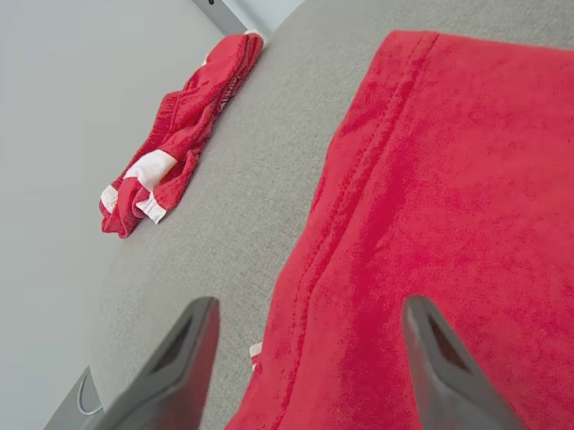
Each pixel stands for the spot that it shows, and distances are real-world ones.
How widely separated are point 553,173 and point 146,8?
940 mm

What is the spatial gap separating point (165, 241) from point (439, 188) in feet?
0.88

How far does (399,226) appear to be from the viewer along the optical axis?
7.68 inches

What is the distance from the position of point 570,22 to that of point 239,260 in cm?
20.5

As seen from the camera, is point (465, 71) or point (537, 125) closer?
point (537, 125)

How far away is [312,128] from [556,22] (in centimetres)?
15.0

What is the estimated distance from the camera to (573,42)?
189 millimetres

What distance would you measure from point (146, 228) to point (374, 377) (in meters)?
0.34

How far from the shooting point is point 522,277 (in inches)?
5.77

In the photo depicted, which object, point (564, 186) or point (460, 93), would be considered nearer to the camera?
point (564, 186)

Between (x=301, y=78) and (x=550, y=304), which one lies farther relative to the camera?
(x=301, y=78)

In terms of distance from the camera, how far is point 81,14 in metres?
0.93

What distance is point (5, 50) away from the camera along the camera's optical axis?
0.91 metres

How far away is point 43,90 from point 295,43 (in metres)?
0.68

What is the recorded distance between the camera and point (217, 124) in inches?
18.62

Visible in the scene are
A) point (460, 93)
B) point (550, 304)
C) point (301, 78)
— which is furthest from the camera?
point (301, 78)

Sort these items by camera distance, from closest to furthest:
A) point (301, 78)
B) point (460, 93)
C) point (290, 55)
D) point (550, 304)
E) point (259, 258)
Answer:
point (550, 304), point (460, 93), point (259, 258), point (301, 78), point (290, 55)

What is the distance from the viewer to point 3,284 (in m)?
1.01

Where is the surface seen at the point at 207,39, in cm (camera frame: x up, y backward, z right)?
(33.5, -98.9, -15.3)

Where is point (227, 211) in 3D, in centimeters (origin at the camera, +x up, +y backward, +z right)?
(0.1, -34.1, -4.3)

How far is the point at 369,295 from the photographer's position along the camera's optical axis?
0.18 meters

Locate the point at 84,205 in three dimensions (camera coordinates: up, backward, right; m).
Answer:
(0.016, -1.017, -0.419)

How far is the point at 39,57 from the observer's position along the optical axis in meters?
0.93
